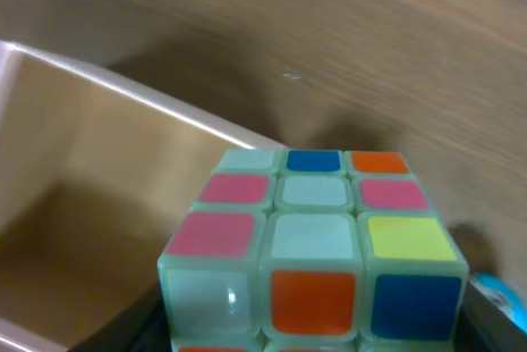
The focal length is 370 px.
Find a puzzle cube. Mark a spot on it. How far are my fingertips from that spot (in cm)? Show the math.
Where the fingertips would meet: pixel (297, 281), depth: about 9.5 cm
Puzzle cube: pixel (309, 249), depth: about 7.1 cm
Ahead = object depth - fingertip depth = 7.1 - 9.5 = -2.4 cm
Right of the fingertips: about 0.2 cm
Down from the fingertips: about -1.5 cm
Distance = sqrt(ahead^2 + right^2 + down^2) = sqrt((-2.4)^2 + 0.2^2 + (-1.5)^2) = 2.8 cm
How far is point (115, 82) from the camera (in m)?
0.251
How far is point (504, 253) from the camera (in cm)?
31.9
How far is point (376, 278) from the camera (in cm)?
6.7
